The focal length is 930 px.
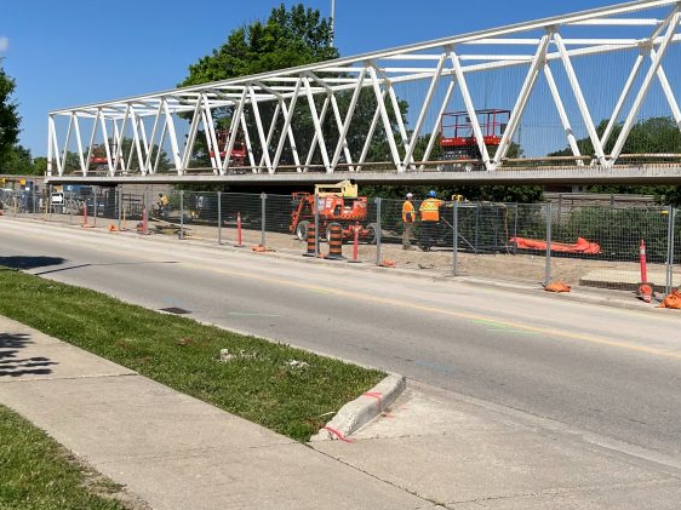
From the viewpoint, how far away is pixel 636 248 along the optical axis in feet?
75.5

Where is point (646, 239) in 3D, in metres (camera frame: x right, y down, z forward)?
(7.33, -0.38, 22.27)

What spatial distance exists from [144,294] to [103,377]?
8972 millimetres

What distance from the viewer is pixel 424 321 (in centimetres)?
1478

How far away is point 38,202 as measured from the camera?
209ft

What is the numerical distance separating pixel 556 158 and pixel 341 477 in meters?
27.3

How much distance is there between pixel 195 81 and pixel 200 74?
27.2 inches

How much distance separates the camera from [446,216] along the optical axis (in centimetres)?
3136

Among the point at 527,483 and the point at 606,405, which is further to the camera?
the point at 606,405

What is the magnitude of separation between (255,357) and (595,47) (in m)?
26.1

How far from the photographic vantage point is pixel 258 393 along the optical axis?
8.33 metres

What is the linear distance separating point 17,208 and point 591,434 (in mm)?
62968

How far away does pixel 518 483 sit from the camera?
6.13m

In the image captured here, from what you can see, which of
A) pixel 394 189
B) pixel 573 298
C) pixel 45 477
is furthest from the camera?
pixel 394 189

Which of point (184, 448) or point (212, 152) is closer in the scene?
point (184, 448)

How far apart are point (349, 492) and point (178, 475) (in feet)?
3.48

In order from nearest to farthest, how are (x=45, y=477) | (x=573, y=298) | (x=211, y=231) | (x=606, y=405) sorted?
(x=45, y=477) < (x=606, y=405) < (x=573, y=298) < (x=211, y=231)

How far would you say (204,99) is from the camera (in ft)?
172

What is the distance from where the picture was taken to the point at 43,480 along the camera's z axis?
5.39 metres

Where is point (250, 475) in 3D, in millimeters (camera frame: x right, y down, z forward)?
(-561, 1369, 5811)

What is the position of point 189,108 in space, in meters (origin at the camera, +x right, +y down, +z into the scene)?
(-9.11, -8.86, 55.85)

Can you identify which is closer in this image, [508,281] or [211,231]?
[508,281]

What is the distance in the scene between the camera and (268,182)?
49341mm
